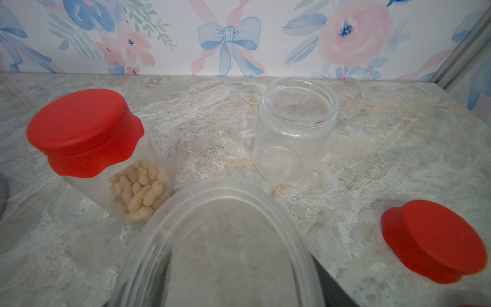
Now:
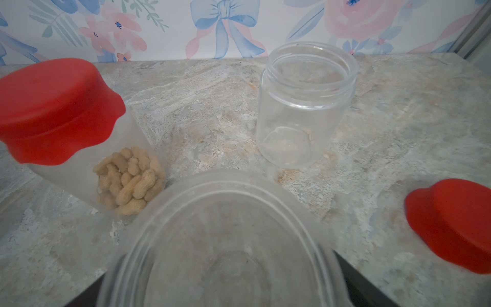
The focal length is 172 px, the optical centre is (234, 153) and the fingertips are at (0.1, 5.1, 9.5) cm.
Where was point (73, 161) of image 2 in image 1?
[101, 175]
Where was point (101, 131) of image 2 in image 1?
[126, 151]
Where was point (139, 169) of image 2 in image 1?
[149, 180]
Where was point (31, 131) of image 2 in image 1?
[74, 152]
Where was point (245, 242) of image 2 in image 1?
[240, 248]
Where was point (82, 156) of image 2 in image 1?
[109, 171]
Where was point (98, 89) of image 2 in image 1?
[126, 118]
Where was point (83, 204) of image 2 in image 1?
[95, 209]
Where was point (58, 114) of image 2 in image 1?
[96, 139]
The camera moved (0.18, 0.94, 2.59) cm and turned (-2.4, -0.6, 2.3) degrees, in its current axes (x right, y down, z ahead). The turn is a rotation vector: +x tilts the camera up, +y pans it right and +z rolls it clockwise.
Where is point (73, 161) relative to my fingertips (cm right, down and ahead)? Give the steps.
In image 1: (101, 175)
Lens distortion: small
With the camera's turn undone = (101, 175) rotated by (2.4, 0.6, -2.3) degrees = (105, 173)
Shift in x = 105 - 73 = 32 px
Pixels from centre = 105 - 234 = -129 px
Depth = (focal length * move right - pixels from centre * move ahead) / shift = (172 * 0.18 - (-129) * 2.59) / 32 = (30.96 - (-334.11)) / 32 = 365.07 / 32 = 11.4 cm
Right of the camera = (x - centre x) * depth / focal length = (73 - 234) * 11.4 / 172 = -10.7 cm
Down from the camera = (y - centre y) * depth / focal length = (161 - 153) * 11.4 / 172 = 0.5 cm
Offset = (right, down, depth) - fingertips = (-10.7, 0.5, 11.4) - (0.1, 5.1, 9.5) = (-10.8, -4.6, 1.9) cm
Between the fingers? no
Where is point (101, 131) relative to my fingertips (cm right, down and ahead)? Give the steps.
In image 1: (126, 151)
Lens distortion: small
With the camera's turn undone = (126, 151) rotated by (2.4, 0.6, -2.3) degrees = (128, 148)
Shift in x = 128 - 101 = 27 px
Pixels from centre = 128 - 234 = -106 px
Depth = (focal length * move right - pixels from centre * move ahead) / shift = (172 * 0.18 - (-106) * 2.59) / 27 = (30.96 - (-274.54)) / 27 = 305.5 / 27 = 11.3 cm
Right of the camera ~ -8.7 cm
Down from the camera ~ -1.3 cm
Offset = (right, down, depth) - fingertips = (-8.7, -1.3, 11.3) - (0.1, 5.1, 9.5) = (-8.8, -6.4, 1.8) cm
Between the fingers? no
